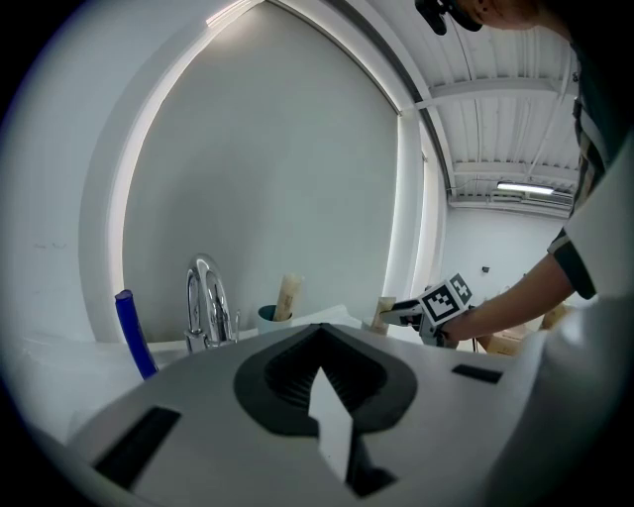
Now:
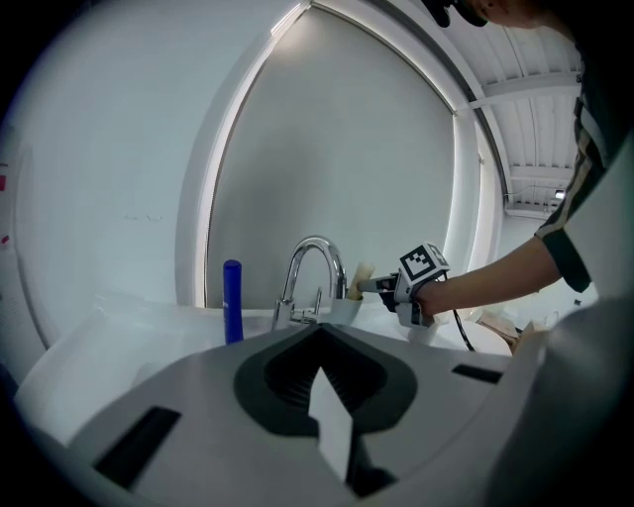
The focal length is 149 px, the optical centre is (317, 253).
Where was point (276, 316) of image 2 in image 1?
[190, 348]
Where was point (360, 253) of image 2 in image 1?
[298, 261]
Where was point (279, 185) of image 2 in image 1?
[195, 193]
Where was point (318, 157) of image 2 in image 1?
[242, 159]
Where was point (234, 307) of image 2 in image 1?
[134, 343]
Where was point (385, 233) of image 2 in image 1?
[325, 237]
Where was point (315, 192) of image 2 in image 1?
[238, 198]
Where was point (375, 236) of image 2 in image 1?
[314, 241]
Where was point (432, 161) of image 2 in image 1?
[374, 162]
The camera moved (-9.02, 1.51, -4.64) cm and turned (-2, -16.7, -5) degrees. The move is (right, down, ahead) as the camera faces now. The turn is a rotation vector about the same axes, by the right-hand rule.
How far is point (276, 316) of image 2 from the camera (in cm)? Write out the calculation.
In image 1: (190, 348)
Lens distortion: too large to triangulate
Depth ≈ 30.0 cm
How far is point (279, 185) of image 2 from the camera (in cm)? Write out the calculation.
In image 1: (195, 193)
Lens distortion: too large to triangulate
Depth ≈ 45.2 cm
